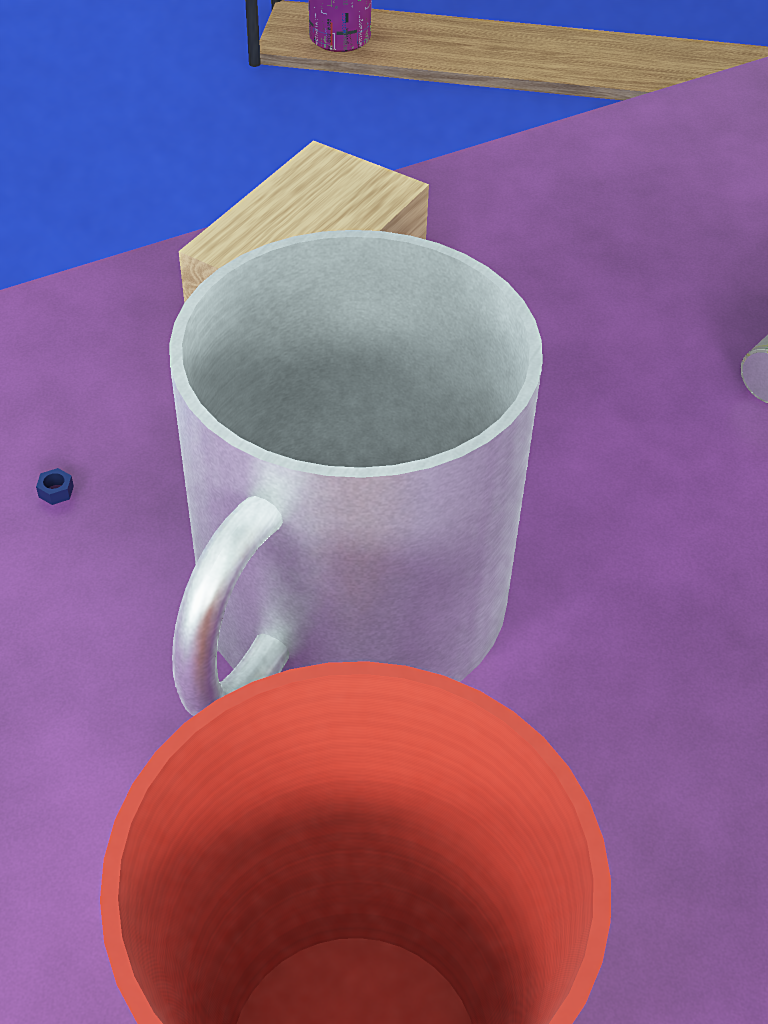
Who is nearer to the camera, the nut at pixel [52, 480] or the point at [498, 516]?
Should be the point at [498, 516].
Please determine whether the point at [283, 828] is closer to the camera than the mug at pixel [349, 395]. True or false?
true
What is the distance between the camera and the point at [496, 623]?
It's 36.8 centimetres away.
